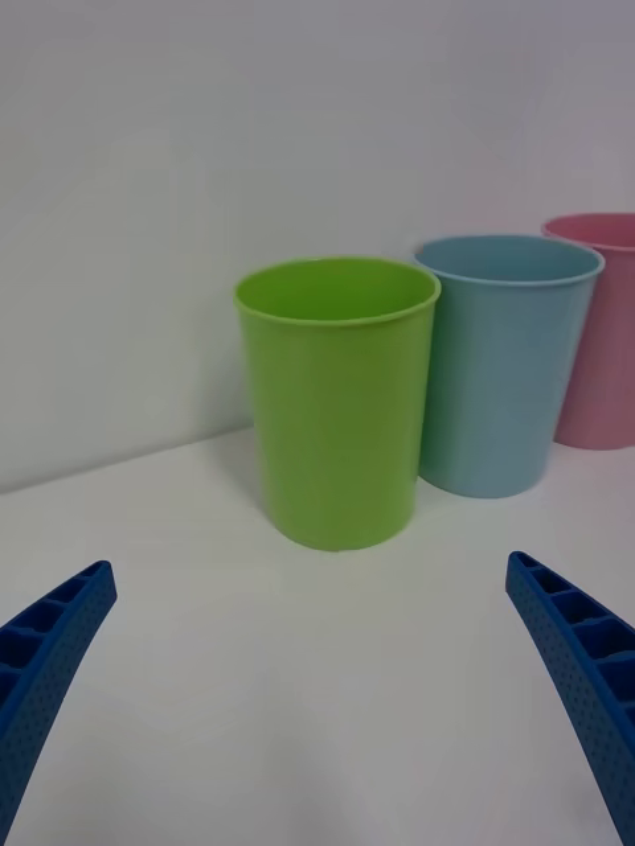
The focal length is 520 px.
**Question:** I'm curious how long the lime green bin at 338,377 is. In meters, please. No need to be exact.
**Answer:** About 0.26 meters.

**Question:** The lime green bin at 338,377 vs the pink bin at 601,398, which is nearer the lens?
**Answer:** The lime green bin.

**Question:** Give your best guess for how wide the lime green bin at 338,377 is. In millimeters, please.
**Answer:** About 139 millimeters.

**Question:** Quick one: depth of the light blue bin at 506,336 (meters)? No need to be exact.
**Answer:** About 0.42 meters.

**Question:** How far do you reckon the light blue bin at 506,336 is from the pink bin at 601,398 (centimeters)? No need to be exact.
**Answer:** About 20 centimeters.

